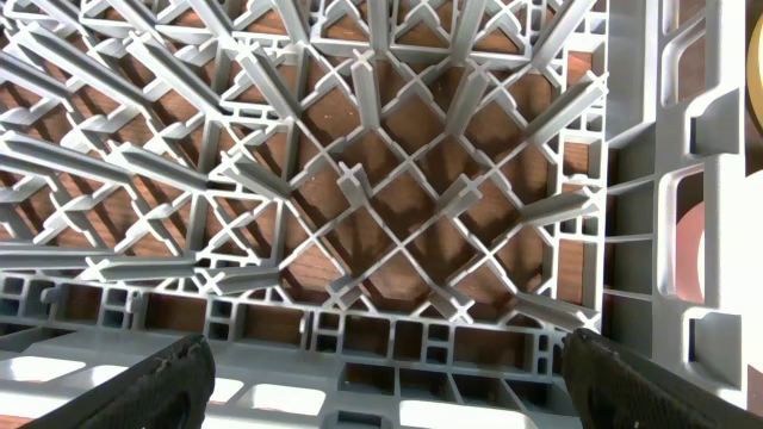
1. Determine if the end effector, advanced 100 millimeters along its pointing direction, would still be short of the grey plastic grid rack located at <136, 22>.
Yes
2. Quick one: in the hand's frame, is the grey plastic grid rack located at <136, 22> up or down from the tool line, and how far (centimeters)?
up by 8
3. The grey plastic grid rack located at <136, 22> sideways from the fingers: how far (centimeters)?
left by 16
